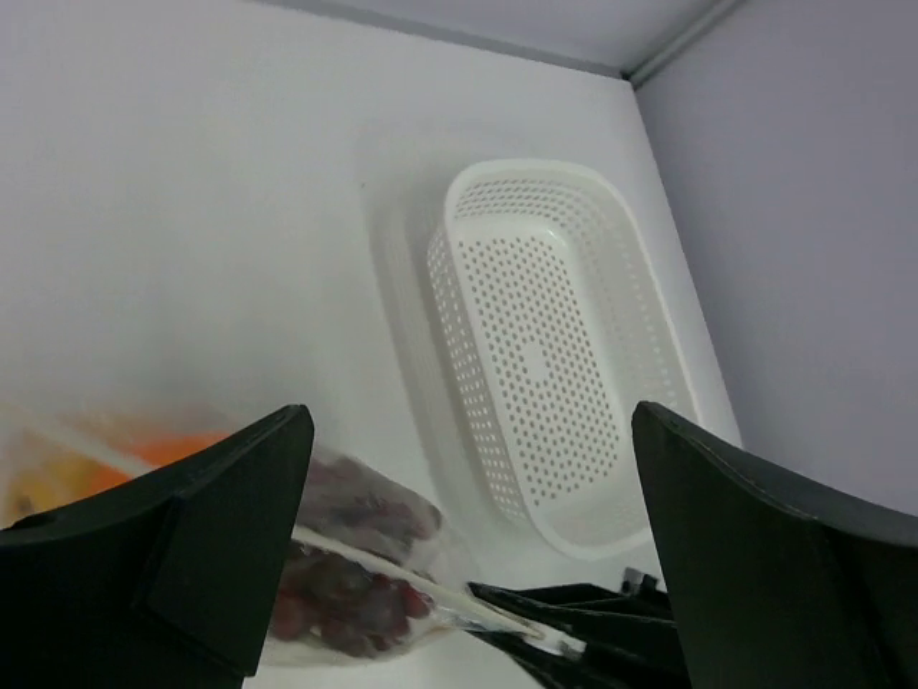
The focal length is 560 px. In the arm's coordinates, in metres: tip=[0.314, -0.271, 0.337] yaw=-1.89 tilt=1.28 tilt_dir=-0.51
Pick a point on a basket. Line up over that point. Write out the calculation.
Basket: pixel (547, 359)
Going straight down, the gripper lands at: (245, 501)
Gap right in the image ≈ 0.276 m
Gap up in the image ≈ 0.153 m
Image right, in the arm's axes = (cos(yaw), sin(yaw)) = (cos(-1.89), sin(-1.89)) = (-0.314, -0.949)
Image up, in the arm's axes = (-sin(yaw), cos(yaw)) = (0.949, -0.314)
Move = gap right × image right + gap up × image up = 0.276 × (-0.314, -0.949) + 0.153 × (0.949, -0.314) = (0.059, -0.310) m
Goal = tip + move = (0.314, -0.271) + (0.059, -0.310) = (0.373, -0.581) m
Distance to move = √(0.059² + (-0.310)²) = 0.316 m
Lined up before the move (within 0.02 m)? 0.316 ≥ 0.02, so no
